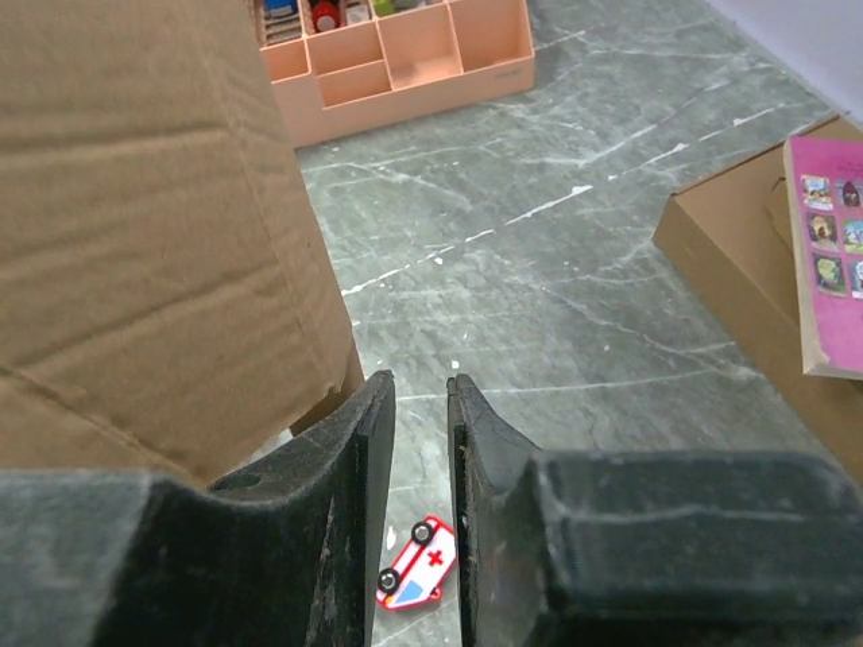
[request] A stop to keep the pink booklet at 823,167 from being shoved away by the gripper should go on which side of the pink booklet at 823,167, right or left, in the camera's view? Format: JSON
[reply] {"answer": "right"}
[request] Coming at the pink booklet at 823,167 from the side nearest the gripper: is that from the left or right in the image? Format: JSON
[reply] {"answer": "left"}
